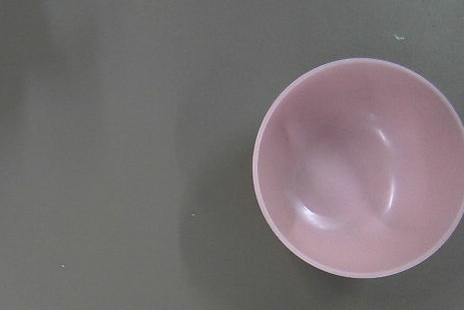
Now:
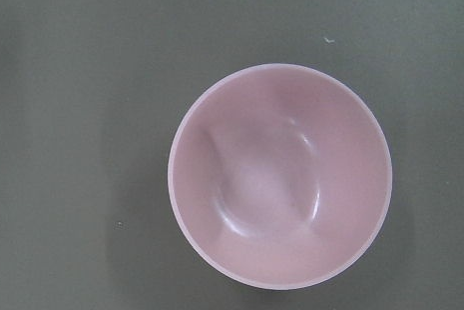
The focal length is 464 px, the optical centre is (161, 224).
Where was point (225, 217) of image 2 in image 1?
[299, 208]
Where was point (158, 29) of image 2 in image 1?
[231, 26]
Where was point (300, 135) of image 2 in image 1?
[374, 129]
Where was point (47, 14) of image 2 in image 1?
[124, 11]
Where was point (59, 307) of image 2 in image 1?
[135, 297]
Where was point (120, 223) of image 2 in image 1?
[195, 215]
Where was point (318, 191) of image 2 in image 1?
[391, 184]
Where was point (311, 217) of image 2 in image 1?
[385, 210]
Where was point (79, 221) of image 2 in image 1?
[155, 213]
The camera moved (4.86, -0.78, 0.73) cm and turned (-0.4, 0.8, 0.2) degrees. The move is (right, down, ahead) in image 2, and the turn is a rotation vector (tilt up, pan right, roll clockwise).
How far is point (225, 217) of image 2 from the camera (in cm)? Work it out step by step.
In image 1: (299, 208)
Lens distortion: small
Corrected for the turn = (299, 208) rotated by (0.4, -0.8, -0.2) degrees = (292, 204)
Disparity in x = 292 - 225 = 67 px
Pixels from centre = 292 - 161 = 131 px
Depth = (focal length * move right - pixels from centre * move ahead) / disparity = (464 * 4.86 - 131 * 0.73) / 67 = (2255.04 - 95.63) / 67 = 2159.41 / 67 = 32.2 cm
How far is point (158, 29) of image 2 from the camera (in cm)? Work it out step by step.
In image 1: (231, 26)
Lens distortion: small
Corrected for the turn = (231, 26) rotated by (0.4, -0.8, -0.2) degrees = (224, 22)
Disparity in x = 224 - 158 = 66 px
Pixels from centre = 224 - 161 = 63 px
Depth = (focal length * move right - pixels from centre * move ahead) / disparity = (464 * 4.86 - 63 * 0.73) / 66 = (2255.04 - 45.99) / 66 = 2209.05 / 66 = 33.5 cm
